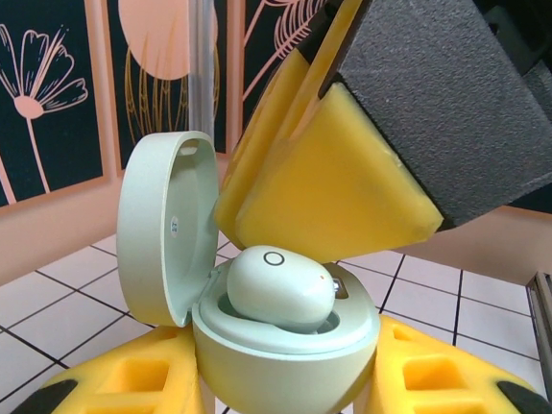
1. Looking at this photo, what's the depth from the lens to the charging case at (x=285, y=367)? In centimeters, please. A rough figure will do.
7 cm.
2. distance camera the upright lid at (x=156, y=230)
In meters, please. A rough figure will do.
0.07 m.
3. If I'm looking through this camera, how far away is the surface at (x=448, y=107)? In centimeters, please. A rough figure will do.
7 cm.
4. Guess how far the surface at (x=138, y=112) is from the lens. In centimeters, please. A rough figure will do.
73 cm.
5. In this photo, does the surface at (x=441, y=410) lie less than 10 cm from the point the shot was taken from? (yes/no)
Yes.
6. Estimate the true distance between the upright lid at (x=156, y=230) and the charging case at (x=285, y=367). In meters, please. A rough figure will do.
0.04 m.
